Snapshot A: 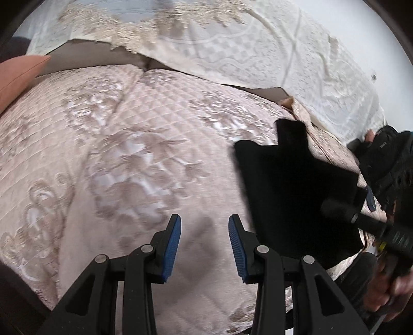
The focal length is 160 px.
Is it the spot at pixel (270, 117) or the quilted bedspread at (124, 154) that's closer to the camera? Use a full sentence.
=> Weighing the spot at pixel (270, 117) against the quilted bedspread at (124, 154) for camera distance, the nearer is the quilted bedspread at (124, 154).
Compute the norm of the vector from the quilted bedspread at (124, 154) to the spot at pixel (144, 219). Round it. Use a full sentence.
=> distance from the quilted bedspread at (124, 154) to the spot at pixel (144, 219) is roughly 3in
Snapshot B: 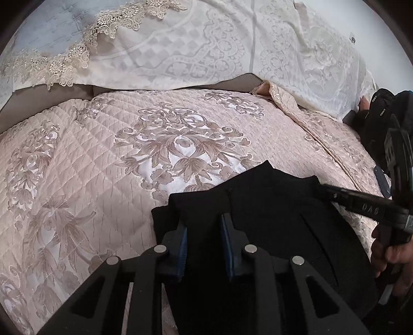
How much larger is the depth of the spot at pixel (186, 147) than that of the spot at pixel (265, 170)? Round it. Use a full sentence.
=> The spot at pixel (186, 147) is farther from the camera than the spot at pixel (265, 170) by 1in.
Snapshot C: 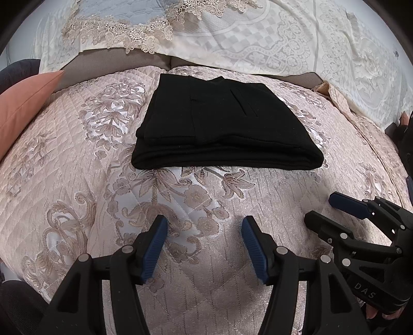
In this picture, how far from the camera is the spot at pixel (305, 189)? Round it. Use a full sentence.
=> Measured from the camera, the spot at pixel (305, 189) is 6in away.
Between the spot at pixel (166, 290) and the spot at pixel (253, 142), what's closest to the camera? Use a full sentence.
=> Depth-wise, of the spot at pixel (166, 290) and the spot at pixel (253, 142), the nearer is the spot at pixel (166, 290).
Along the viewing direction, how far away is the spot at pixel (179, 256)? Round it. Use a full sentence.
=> From where the picture was taken, the spot at pixel (179, 256) is about 4in away.
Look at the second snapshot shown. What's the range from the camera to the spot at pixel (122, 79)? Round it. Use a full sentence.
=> The spot at pixel (122, 79) lies at roughly 13in from the camera.
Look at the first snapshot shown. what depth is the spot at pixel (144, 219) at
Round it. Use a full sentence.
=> From the lens, the spot at pixel (144, 219) is about 5in away.
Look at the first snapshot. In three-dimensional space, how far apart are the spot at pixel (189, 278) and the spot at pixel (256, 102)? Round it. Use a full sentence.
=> The distance from the spot at pixel (189, 278) to the spot at pixel (256, 102) is 19in.
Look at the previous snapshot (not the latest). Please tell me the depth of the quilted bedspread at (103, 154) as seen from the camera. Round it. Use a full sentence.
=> The distance between the lens and the quilted bedspread at (103, 154) is 7in.
